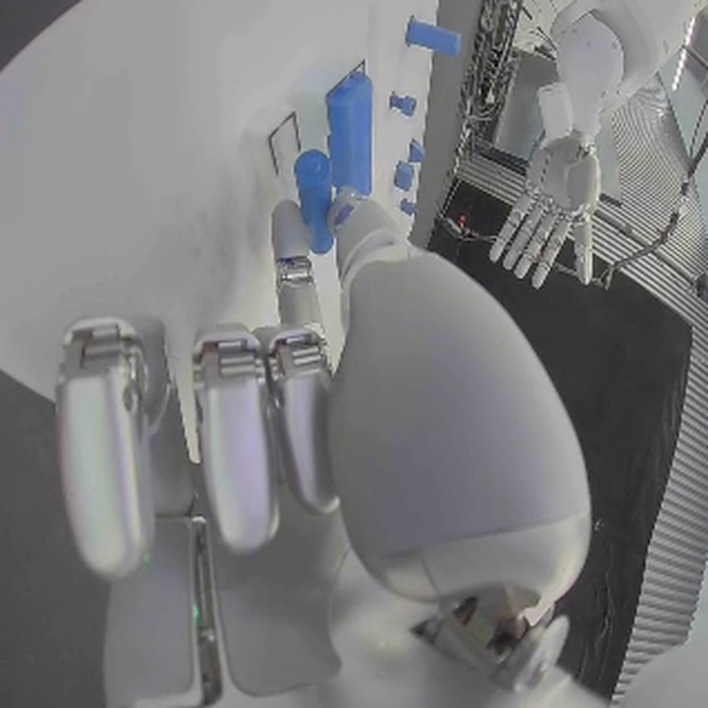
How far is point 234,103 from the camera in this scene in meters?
0.09

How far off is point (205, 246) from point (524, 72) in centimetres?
121.7

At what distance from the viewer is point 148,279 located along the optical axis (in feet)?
0.31

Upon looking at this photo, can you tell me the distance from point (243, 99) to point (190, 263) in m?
0.06

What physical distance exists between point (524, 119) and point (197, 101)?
1.01m

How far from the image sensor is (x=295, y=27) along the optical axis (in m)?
0.10

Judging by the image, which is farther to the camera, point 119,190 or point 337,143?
point 337,143

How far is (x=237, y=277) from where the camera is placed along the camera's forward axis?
0.14 metres

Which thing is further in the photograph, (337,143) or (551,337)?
(551,337)

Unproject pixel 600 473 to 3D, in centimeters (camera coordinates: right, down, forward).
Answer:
(92.5, 40.5, 90.3)

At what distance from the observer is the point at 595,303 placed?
1007 mm

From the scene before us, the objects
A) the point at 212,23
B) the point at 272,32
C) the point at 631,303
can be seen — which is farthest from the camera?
the point at 631,303

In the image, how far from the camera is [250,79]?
0.306 ft

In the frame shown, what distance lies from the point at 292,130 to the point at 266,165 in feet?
0.07

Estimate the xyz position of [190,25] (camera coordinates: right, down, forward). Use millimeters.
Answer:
(-54, -81, 63)

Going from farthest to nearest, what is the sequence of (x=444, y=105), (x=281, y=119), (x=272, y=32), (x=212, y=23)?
1. (x=444, y=105)
2. (x=281, y=119)
3. (x=272, y=32)
4. (x=212, y=23)

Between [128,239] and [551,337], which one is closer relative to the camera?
[128,239]

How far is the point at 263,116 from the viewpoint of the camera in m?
0.11

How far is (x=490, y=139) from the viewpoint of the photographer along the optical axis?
2.352 ft

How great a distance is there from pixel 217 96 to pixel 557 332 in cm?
125.3

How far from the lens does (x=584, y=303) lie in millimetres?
1014

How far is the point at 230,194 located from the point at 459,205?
110.5cm

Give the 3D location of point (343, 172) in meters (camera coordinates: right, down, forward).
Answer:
(-0.006, -0.078, 0.150)
